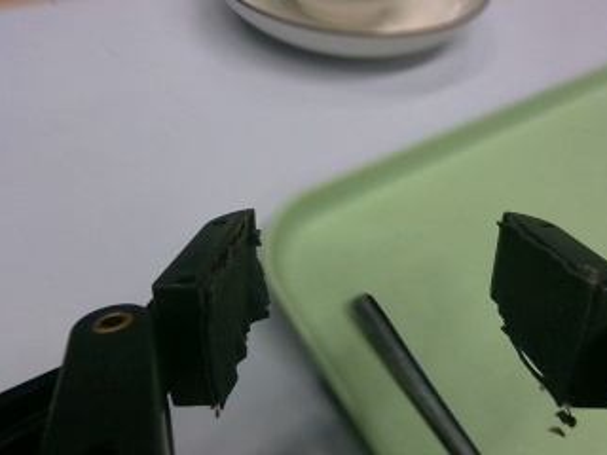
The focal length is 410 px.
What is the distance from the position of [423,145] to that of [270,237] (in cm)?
8.7

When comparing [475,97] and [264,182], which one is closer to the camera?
[264,182]

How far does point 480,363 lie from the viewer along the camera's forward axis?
13.7cm

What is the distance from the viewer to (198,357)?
73mm

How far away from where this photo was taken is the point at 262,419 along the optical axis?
130 millimetres

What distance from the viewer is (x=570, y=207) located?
181 millimetres

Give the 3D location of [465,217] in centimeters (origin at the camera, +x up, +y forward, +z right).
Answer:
(0.5, 17.6, 7.1)

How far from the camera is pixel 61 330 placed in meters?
0.148

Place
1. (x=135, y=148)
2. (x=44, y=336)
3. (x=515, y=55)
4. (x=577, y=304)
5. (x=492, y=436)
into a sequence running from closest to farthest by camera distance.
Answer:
(x=577, y=304) < (x=492, y=436) < (x=44, y=336) < (x=135, y=148) < (x=515, y=55)

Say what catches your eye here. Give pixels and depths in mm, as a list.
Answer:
- handle (406, 370): 134 mm

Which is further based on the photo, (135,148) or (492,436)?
(135,148)

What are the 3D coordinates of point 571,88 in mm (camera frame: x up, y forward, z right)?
(81, 225, 156)

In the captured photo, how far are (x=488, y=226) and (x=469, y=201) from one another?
0.015m

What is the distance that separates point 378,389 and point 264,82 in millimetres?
176

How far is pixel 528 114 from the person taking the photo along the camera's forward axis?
0.706 feet

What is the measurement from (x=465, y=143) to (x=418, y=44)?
0.068 m

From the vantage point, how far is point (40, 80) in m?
0.230

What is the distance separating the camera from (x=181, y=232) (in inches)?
6.81
